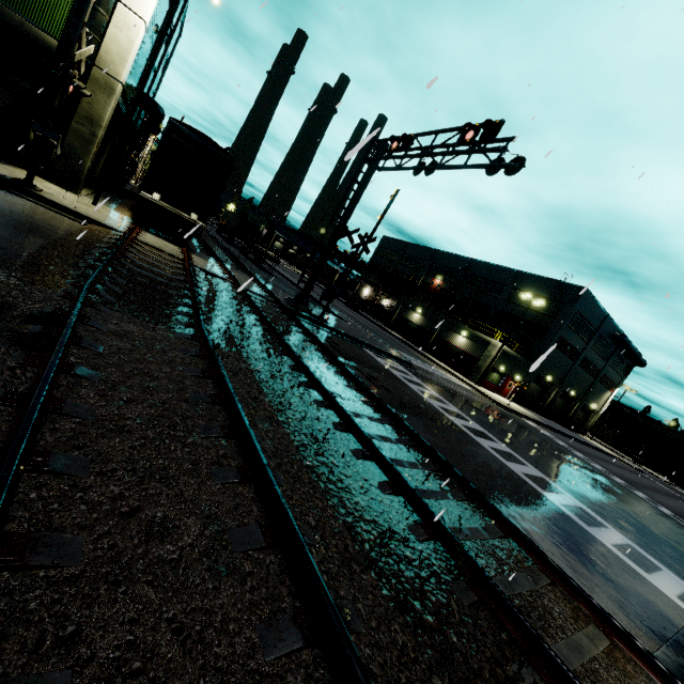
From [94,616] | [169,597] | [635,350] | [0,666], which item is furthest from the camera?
[635,350]

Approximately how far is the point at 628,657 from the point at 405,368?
16.5 m

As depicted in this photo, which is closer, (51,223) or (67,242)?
(67,242)

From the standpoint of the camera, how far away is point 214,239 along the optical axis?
3147 cm

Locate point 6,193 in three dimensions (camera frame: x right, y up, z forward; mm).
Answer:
(-9958, 4399, 10164)

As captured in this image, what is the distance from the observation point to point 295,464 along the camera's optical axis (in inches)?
185

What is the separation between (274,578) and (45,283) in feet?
20.2

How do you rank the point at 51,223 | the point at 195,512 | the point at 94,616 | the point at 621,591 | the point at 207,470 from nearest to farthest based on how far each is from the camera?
1. the point at 94,616
2. the point at 195,512
3. the point at 207,470
4. the point at 621,591
5. the point at 51,223

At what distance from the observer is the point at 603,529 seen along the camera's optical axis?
10.2 metres

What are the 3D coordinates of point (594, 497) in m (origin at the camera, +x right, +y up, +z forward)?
(10.39, -6.39, 14.06)

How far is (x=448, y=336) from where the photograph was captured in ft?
131

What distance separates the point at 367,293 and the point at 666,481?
62772mm

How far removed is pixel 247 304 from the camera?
12.2 meters

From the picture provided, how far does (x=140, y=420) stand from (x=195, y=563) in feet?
6.03

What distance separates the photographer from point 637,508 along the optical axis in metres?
17.3

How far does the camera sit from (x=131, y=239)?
1196 centimetres

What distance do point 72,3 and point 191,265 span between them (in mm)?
10488

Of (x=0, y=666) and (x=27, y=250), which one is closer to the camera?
(x=0, y=666)

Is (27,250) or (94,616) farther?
(27,250)

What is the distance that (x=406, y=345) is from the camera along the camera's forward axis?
128ft

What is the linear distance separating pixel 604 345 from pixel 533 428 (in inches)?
1074

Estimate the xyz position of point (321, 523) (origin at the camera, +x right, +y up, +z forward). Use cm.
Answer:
(-23, -202, 380)

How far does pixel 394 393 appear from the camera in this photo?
1252cm
